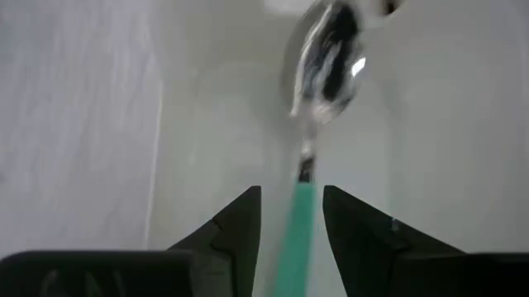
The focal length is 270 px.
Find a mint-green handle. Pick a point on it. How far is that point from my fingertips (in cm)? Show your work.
Where the fingertips would meet: pixel (291, 195), depth ≈ 10.9 cm
Mint-green handle: pixel (293, 267), depth ≈ 15.9 cm
Ahead = object depth - fingertip depth = 15.9 - 10.9 = 5.0 cm
Right of the fingertips ≈ 0.6 cm
Down from the fingertips ≈ 5.1 cm
Distance = sqrt(ahead^2 + right^2 + down^2) = sqrt(5.0^2 + 0.6^2 + 5.1^2) = 7.2 cm
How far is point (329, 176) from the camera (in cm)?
17.0
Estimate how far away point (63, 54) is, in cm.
15.9
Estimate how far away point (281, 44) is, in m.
0.178
